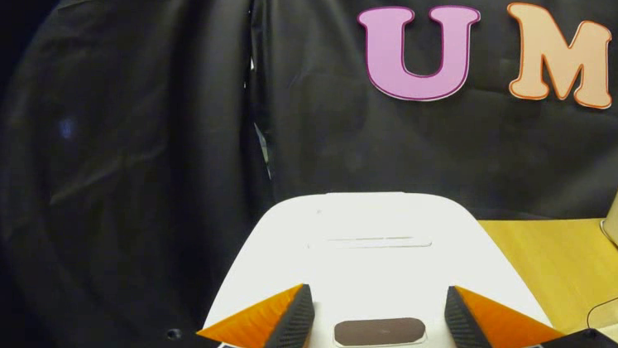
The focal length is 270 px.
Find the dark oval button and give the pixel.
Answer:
[380, 331]

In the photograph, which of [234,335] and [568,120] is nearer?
[234,335]

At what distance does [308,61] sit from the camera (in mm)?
643

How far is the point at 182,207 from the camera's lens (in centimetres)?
55.4

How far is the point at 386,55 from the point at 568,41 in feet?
1.60

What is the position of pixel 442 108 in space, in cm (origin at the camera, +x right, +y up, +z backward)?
(30.7, 18.0, -55.0)

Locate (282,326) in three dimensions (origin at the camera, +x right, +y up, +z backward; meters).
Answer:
(-0.017, -0.077, -0.102)

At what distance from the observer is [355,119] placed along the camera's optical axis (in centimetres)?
64.5

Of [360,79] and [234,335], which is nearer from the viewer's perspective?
[234,335]

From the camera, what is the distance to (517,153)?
50.8cm

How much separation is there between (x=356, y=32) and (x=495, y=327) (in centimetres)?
71.5

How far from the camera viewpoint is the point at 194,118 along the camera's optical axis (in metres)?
0.56

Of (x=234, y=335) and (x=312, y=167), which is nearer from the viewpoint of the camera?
(x=234, y=335)

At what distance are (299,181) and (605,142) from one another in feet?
2.91

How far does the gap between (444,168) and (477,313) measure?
584 mm

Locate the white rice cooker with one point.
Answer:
(382, 249)

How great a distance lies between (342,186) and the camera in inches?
27.87

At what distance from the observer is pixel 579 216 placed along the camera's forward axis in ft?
1.44

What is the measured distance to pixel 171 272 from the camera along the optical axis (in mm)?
507
